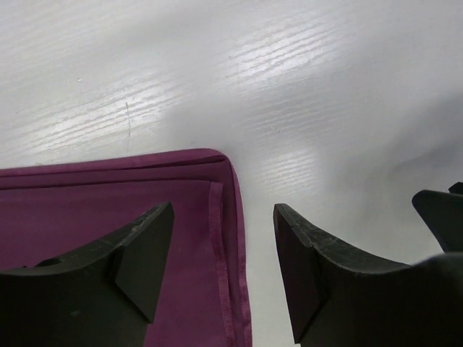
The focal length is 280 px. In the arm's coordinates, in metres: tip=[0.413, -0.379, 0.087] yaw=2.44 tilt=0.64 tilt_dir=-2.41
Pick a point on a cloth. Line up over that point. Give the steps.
Cloth: at (56, 207)
Spot straight below the gripper: (217, 176)
Gap right in the picture ≈ -0.122 m
Gap up in the picture ≈ -0.022 m
Picture right, in the arm's axes = (cos(yaw), sin(yaw)) = (cos(2.44), sin(2.44)) = (-0.764, 0.645)
Picture up, in the arm's axes = (-sin(yaw), cos(yaw)) = (-0.645, -0.764)
Move = gap right × picture right + gap up × picture up = -0.122 × (-0.764, 0.645) + (-0.022) × (-0.645, -0.764) = (0.107, -0.062) m
Target = tip + move = (0.413, -0.379) + (0.107, -0.062) = (0.520, -0.441) m
Distance to move = √(0.107² + (-0.062)²) = 0.124 m
Lined up already (within 0.02 m)? 0.124 ≥ 0.02, so no
